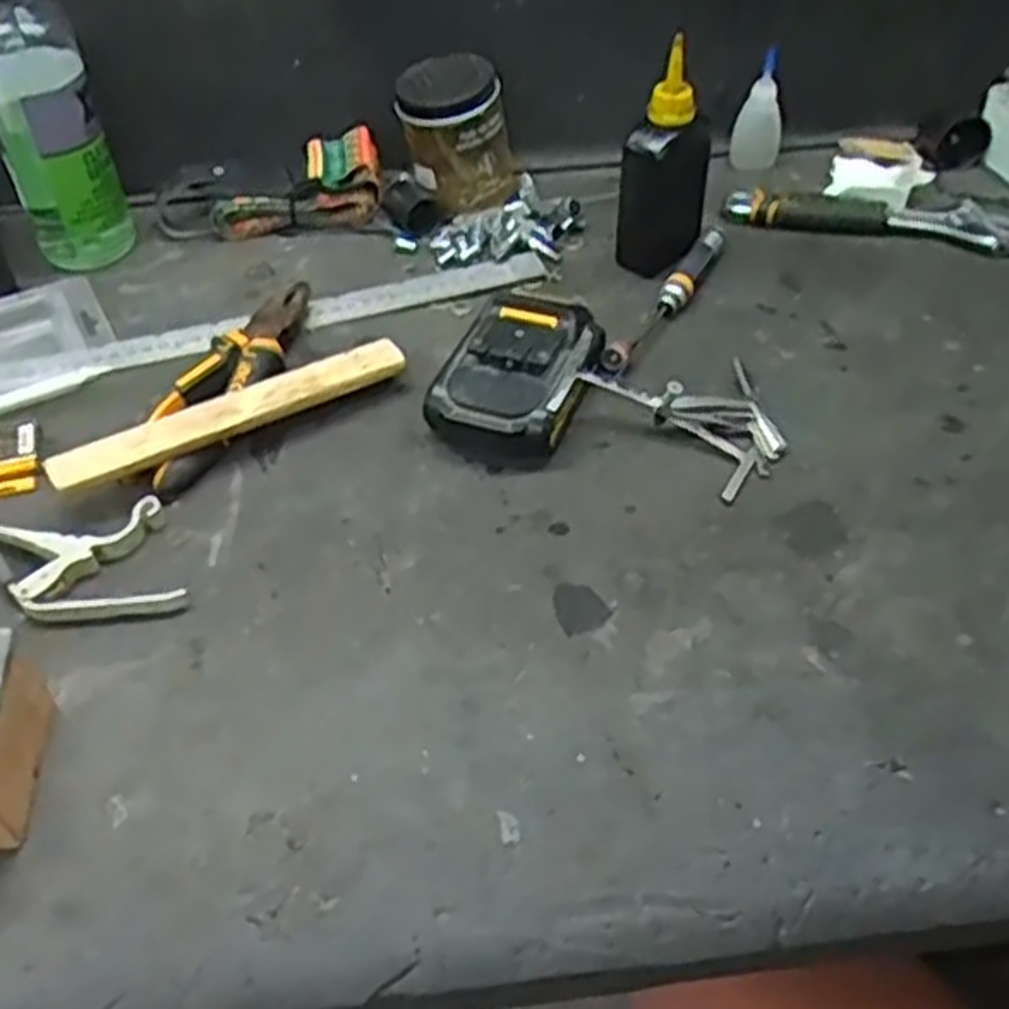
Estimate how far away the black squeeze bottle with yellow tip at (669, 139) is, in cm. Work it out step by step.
Endpoints: (680, 30), (648, 278)
Physical span ~ 15.8 cm
Span in pixels = sqrt((680 - 648)**2 + (278 - 30)**2) = 250 px
Focal length ~ 1040 px
Depth = focal length * physical span / span in pixels = 1040 * 15.8 / 250 = 65.7 cm
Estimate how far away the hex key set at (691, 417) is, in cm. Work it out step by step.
Endpoints: (580, 373), (732, 503)
Physical span ~ 11.2 cm
Span in pixels = sqrt((732 - 580)**2 + (503 - 373)**2) = 200 px
Depth = focal length * physical span / span in pixels = 1040 * 11.2 / 200 = 58.2 cm
